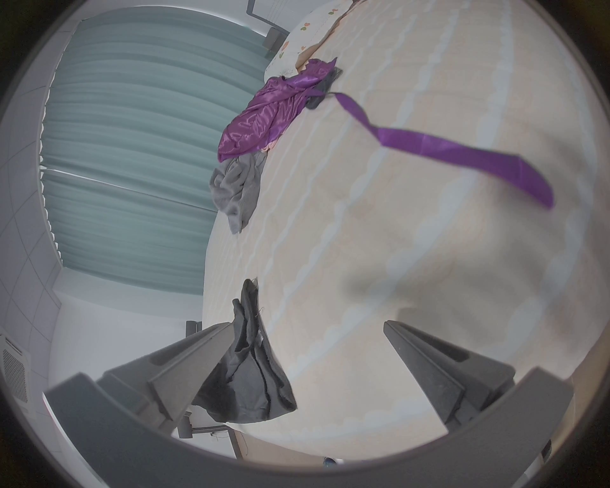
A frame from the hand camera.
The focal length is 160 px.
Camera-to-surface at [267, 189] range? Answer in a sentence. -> The surface at [267, 189] lies at roughly 13.3 inches from the camera.
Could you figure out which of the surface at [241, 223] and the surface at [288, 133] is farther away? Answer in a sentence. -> When the surface at [241, 223] and the surface at [288, 133] are compared by camera distance, the farther is the surface at [241, 223].
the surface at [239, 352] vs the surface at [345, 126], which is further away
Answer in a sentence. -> In terms of distance to the camera, between the surface at [239, 352] and the surface at [345, 126] the larger belongs to the surface at [239, 352].
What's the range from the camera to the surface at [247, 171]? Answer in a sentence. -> Relative to the camera, the surface at [247, 171] sits at a depth of 15.8 inches.
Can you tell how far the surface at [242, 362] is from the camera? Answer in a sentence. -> The image puts the surface at [242, 362] at a depth of 9.7 inches.
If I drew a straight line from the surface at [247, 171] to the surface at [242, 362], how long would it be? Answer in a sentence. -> The actual distance between the surface at [247, 171] and the surface at [242, 362] is close to 17.2 inches.
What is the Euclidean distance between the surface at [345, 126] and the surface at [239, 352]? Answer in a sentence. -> A string stretched from the surface at [345, 126] to the surface at [239, 352] would measure 13.6 inches.
